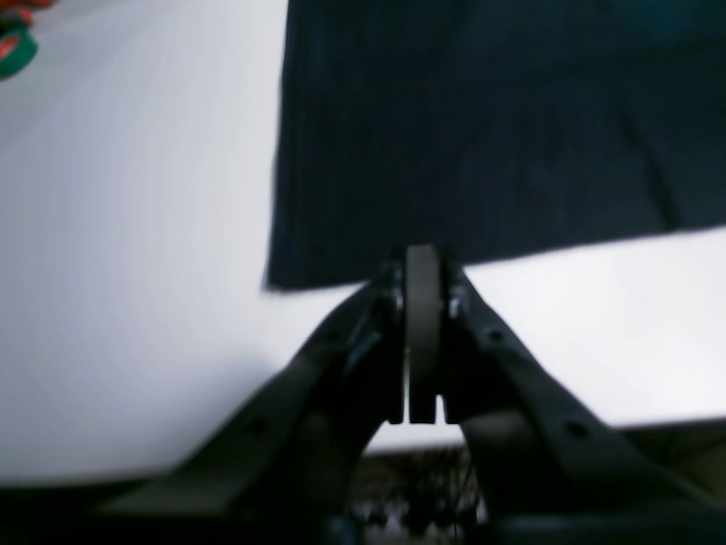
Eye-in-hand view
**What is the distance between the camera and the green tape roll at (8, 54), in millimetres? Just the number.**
441

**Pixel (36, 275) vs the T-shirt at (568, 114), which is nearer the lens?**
T-shirt at (568, 114)

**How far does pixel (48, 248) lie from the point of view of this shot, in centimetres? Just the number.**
32.4

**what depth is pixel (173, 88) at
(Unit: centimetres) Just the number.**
36.3

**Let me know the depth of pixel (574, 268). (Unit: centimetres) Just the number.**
20.6

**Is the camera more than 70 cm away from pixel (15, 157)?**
No

